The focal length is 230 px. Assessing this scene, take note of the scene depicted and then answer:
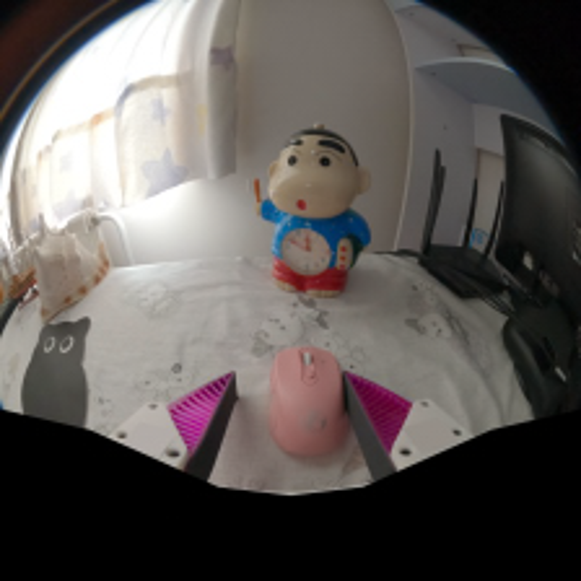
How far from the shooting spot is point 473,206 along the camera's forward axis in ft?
1.231

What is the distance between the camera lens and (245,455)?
0.473 ft

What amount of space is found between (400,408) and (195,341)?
0.733 feet

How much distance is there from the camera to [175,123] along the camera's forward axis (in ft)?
1.283

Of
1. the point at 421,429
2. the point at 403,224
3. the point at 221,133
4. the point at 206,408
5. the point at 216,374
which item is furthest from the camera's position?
the point at 403,224

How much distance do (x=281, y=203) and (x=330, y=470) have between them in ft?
0.878

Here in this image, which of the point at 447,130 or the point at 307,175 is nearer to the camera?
the point at 307,175

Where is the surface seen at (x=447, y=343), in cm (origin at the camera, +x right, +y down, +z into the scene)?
(20.6, 7.1, 23.9)

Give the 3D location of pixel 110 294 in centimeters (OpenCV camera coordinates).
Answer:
(-32.1, 0.9, 30.7)

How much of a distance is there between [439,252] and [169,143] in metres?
0.660

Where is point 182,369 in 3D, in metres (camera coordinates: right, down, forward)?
(-0.114, 0.084, 0.209)

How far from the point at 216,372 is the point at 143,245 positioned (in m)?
0.586

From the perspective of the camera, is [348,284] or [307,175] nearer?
[307,175]

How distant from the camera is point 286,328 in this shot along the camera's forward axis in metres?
0.265

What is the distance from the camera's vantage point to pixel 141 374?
195 mm

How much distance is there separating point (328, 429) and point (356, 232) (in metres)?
0.229

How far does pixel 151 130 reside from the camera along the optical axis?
0.334 m

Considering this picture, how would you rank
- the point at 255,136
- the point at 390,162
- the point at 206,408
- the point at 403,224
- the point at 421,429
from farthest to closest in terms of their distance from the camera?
1. the point at 403,224
2. the point at 390,162
3. the point at 255,136
4. the point at 206,408
5. the point at 421,429

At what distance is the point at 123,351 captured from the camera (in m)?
0.216

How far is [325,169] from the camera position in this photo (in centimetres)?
21.4

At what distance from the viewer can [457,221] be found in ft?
1.912

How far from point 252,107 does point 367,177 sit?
1.371 feet

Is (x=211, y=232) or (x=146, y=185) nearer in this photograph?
(x=146, y=185)
